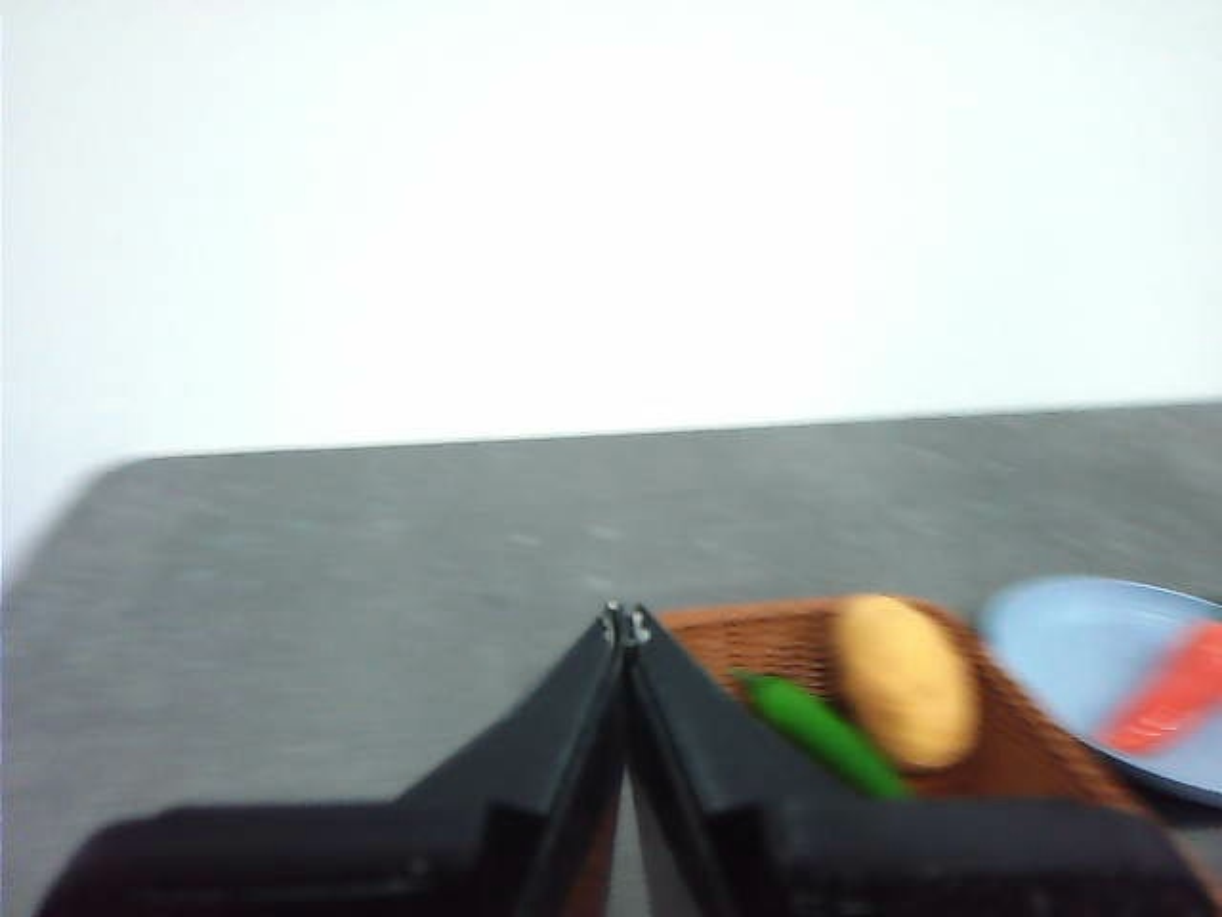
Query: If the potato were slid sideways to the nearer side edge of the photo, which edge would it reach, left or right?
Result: right
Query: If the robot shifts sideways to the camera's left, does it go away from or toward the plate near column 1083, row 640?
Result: away from
